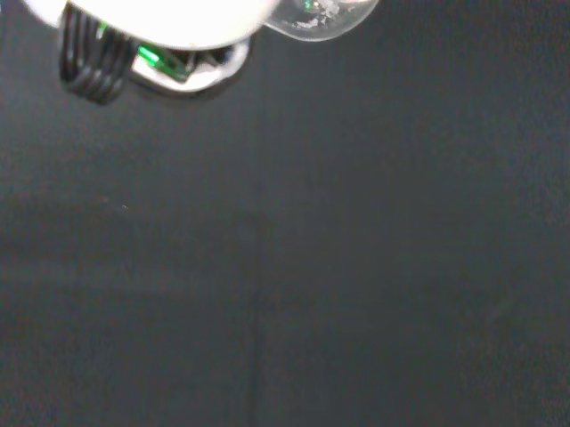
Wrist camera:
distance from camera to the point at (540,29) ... 623 mm.
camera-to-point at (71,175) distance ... 380 mm.
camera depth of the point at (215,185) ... 412 mm.
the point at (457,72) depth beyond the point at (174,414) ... 212 mm.
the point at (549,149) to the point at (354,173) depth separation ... 89 mm.
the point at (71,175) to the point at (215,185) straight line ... 101 mm.
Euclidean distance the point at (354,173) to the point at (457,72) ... 182 mm.
